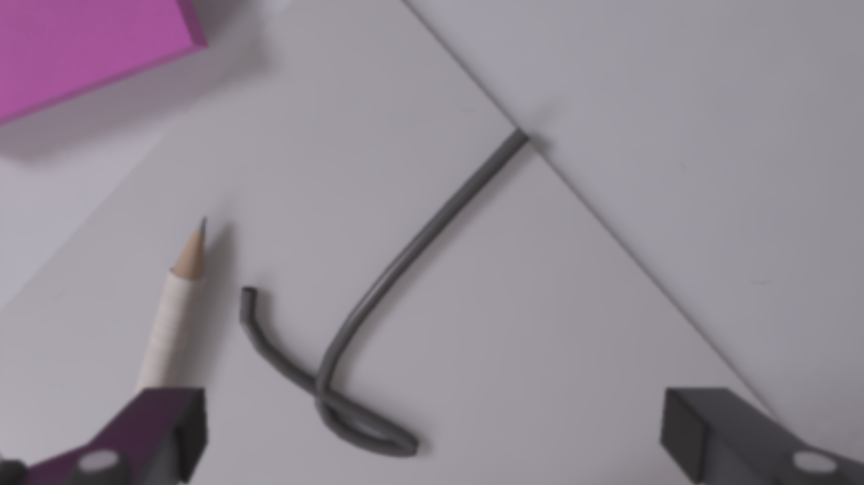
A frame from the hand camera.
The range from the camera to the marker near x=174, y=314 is 24 cm.
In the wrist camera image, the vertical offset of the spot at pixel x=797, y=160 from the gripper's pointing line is 3 cm up.
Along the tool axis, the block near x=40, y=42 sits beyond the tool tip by 11 cm.
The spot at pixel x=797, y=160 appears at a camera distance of 24 cm.
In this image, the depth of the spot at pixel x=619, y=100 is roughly 23 cm.
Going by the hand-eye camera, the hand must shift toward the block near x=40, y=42 up.
